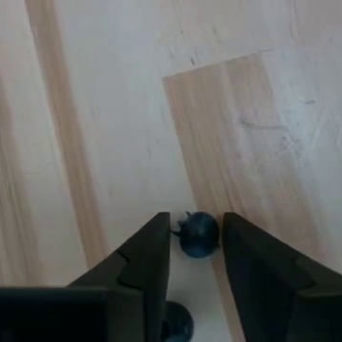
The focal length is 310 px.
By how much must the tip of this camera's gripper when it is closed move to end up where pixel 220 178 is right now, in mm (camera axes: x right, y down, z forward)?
(8, -17, 3)

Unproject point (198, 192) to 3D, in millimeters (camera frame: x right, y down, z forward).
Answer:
(10, 8, 112)

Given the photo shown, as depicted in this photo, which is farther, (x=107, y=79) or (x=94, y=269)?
(x=107, y=79)

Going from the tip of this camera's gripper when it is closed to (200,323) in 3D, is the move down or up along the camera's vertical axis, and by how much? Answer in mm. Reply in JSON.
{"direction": "down", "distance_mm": 35}

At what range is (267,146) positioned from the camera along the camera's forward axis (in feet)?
0.368

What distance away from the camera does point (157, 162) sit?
113mm

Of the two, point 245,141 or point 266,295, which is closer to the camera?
point 266,295

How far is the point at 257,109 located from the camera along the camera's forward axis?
0.113 m

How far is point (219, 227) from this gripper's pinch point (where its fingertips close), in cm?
0.7

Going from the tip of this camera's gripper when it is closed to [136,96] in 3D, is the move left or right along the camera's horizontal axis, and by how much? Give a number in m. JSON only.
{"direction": "left", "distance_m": 0.023}

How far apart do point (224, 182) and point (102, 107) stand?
0.173ft

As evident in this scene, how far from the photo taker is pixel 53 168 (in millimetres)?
114

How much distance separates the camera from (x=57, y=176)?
0.114 metres

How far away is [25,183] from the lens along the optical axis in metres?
0.114

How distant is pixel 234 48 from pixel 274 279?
0.084 meters

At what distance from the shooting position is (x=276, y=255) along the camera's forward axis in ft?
0.239

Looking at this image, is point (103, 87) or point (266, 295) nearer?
point (266, 295)

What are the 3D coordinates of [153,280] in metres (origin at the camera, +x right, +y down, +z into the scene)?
(-0.004, 0.024, 0.067)

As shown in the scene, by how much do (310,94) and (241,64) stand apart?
27 mm

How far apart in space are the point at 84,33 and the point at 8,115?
4.2 cm

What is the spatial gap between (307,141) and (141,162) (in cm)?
6.0

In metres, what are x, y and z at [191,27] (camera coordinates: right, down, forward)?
(0.008, -0.053, 0.116)

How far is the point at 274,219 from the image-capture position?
111 mm

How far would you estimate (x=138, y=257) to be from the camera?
72 mm

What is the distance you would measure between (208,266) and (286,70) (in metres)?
0.076
